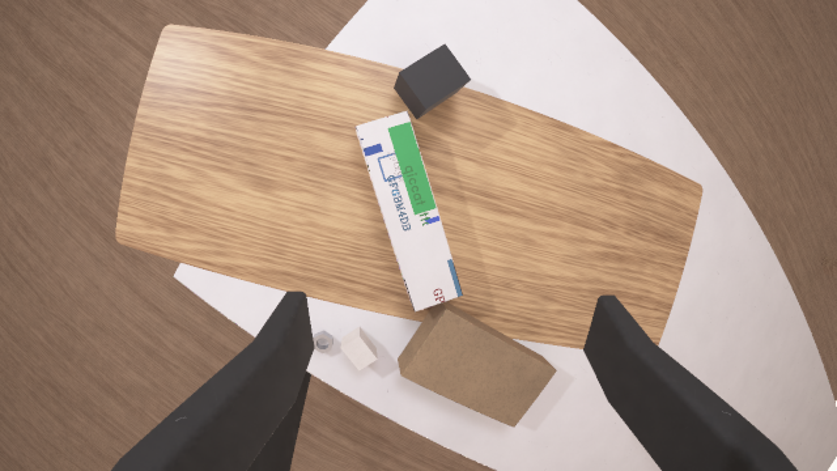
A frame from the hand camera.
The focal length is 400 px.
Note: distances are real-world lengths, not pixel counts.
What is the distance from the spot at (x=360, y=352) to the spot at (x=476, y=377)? About 12 cm
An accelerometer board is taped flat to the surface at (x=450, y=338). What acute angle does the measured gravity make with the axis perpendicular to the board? About 0°
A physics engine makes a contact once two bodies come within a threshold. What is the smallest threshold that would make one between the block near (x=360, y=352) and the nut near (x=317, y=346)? About 1 cm
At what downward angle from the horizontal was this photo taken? About 79°
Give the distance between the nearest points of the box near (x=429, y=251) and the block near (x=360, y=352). About 6 cm
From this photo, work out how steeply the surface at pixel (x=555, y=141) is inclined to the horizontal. About 0°
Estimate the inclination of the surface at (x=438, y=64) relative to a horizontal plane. About 0°
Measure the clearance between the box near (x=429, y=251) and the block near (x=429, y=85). About 1 cm
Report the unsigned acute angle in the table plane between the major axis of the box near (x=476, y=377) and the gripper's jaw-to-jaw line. About 32°
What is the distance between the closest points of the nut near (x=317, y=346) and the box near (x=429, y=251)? About 9 cm
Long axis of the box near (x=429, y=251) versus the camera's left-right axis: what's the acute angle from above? About 73°
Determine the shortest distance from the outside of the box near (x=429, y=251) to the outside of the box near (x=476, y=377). About 1 cm
